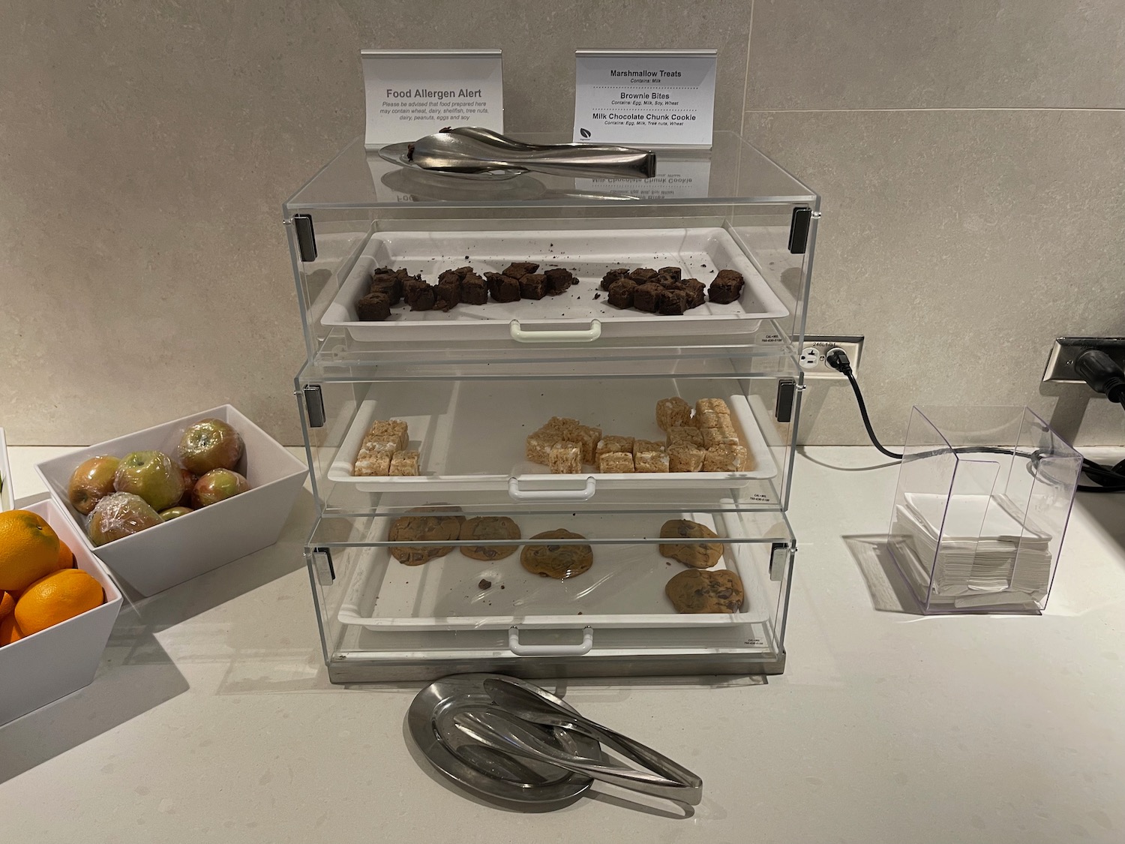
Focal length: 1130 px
Question: how wide would u say the acrylic display case at <531, 385> is
Answer: 0.500 m

Question: What depth would a depth sensor at the camera report for the clear acrylic napkin dispenser at <981, 510>?
Answer: 1.237 m

Question: Let me know the depth of the acrylic display case at <531, 385>.
Answer: 1.055 m

Question: The metal tongs at <517, 155> — real length?
Answer: 0.266 m

Question: Please estimate the real-world length of the serving tong on counter at <533, 744>, taking its longest visible dimension.
Answer: 0.277 m

Question: Next: overall length of the white square bowl at <195, 528>.
Answer: 0.257 m

